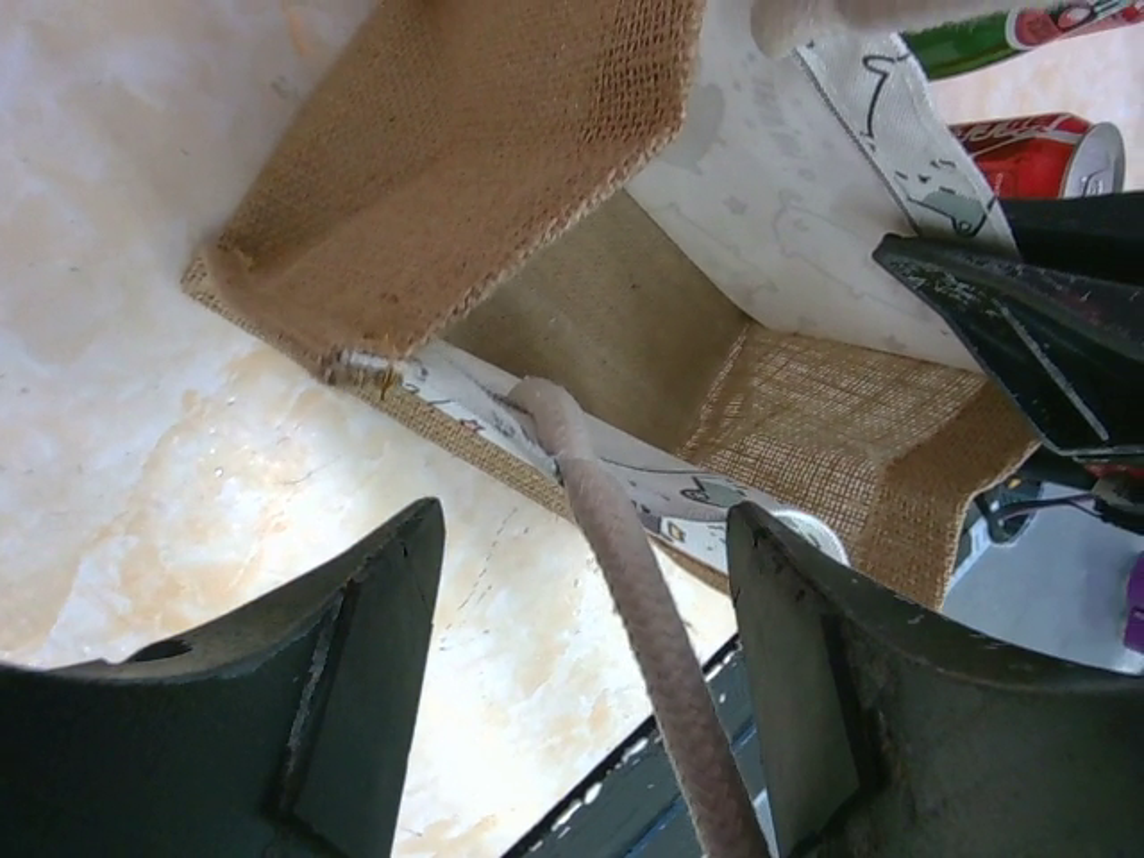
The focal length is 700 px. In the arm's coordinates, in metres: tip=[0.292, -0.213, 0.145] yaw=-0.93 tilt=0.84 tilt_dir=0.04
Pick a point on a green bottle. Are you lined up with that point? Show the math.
Green bottle: at (955, 49)
Spot straight below the gripper: (399, 417)
Error right in the image ≈ 0.202 m
Error up in the image ≈ 0.136 m
Image right, in the arm's axes = (cos(yaw), sin(yaw)) = (cos(-0.93), sin(-0.93)) = (0.598, -0.802)
Image up, in the arm's axes = (-sin(yaw), cos(yaw)) = (0.802, 0.598)
Move = error right * image right + error up * image up = 0.202 * (0.598, -0.802) + 0.136 * (0.802, 0.598) = (0.230, -0.081) m
Target = tip + move = (0.292, -0.213) + (0.230, -0.081) = (0.522, -0.294) m
Distance to move = sqrt(0.230^2 + (-0.081)^2) = 0.244 m
Lined up (within 0.02 m)? 0.244 >= 0.02, so no
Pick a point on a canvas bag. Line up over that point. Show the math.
Canvas bag: at (438, 242)
Spot straight below the gripper: (399, 417)
Error right in the image ≈ -0.021 m, after correcting for the viewing angle (in raw pixels, the point is right of the landing spot)
Error up in the image ≈ 0.058 m
Image right, in the arm's axes = (cos(yaw), sin(yaw)) = (cos(-0.93), sin(-0.93)) = (0.598, -0.802)
Image up, in the arm's axes = (-sin(yaw), cos(yaw)) = (0.802, 0.598)
Move = error right * image right + error up * image up = -0.021 * (0.598, -0.802) + 0.058 * (0.802, 0.598) = (0.034, 0.052) m
Target = tip + move = (0.292, -0.213) + (0.034, 0.052) = (0.326, -0.161) m
Distance to move = sqrt(0.034^2 + 0.052^2) = 0.062 m
Lined up before moving (within 0.02 m)? 0.062 >= 0.02, so no
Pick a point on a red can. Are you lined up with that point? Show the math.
Red can: at (1050, 156)
Spot straight below the gripper: (399, 417)
Error right in the image ≈ 0.235 m
Error up in the image ≈ 0.096 m
Image right, in the arm's axes = (cos(yaw), sin(yaw)) = (cos(-0.93), sin(-0.93)) = (0.598, -0.802)
Image up, in the arm's axes = (-sin(yaw), cos(yaw)) = (0.802, 0.598)
Move = error right * image right + error up * image up = 0.235 * (0.598, -0.802) + 0.096 * (0.802, 0.598) = (0.218, -0.131) m
Target = tip + move = (0.292, -0.213) + (0.218, -0.131) = (0.510, -0.344) m
Distance to move = sqrt(0.218^2 + (-0.131)^2) = 0.254 m
Lined up (within 0.02 m)? 0.254 >= 0.02, so no
